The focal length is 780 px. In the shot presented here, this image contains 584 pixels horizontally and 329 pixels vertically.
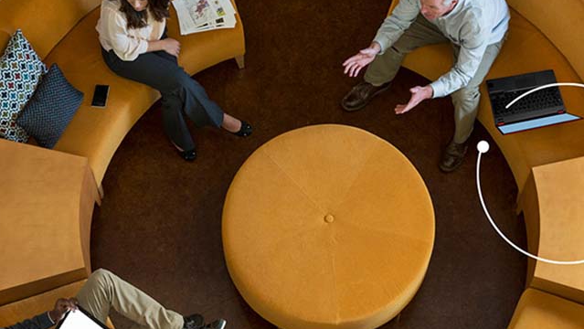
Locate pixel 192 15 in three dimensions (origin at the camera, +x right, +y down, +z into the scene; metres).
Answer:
(-0.63, -0.94, 4.97)

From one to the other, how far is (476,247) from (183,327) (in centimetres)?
185

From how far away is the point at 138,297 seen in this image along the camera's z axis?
4077 mm

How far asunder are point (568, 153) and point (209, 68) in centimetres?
243

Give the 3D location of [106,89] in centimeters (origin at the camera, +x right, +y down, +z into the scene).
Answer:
(-113, -46, 473)

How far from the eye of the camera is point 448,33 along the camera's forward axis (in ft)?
14.8

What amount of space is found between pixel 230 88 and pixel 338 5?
102cm

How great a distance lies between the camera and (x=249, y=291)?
13.7 feet

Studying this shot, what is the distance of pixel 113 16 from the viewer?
431 cm

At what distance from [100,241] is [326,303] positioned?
1.59m

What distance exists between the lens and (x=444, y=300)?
4.62m

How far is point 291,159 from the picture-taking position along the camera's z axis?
4466mm

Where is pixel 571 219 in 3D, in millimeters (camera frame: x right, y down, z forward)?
(1506, 298, 4178)

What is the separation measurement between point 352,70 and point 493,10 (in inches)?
33.7

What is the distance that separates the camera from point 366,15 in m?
5.56

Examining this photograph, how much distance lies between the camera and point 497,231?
15.4ft

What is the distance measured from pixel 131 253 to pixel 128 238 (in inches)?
4.0

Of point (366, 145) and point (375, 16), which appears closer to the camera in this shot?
point (366, 145)

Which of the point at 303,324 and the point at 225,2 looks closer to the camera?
the point at 303,324

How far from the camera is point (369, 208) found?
430 centimetres
